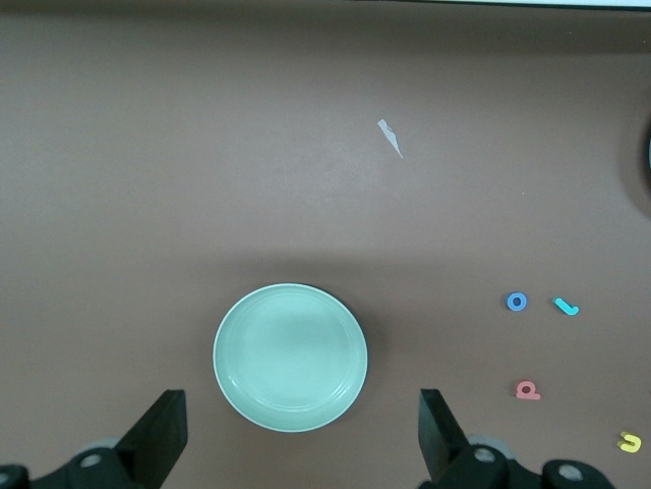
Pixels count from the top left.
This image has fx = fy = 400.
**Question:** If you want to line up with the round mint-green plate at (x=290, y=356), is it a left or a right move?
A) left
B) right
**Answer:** A

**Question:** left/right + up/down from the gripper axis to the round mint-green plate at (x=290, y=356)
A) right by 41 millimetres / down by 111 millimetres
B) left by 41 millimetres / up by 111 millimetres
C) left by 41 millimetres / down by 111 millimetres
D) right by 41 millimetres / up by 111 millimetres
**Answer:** C

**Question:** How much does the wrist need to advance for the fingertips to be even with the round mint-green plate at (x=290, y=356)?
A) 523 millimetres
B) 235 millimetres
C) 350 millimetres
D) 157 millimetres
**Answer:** C

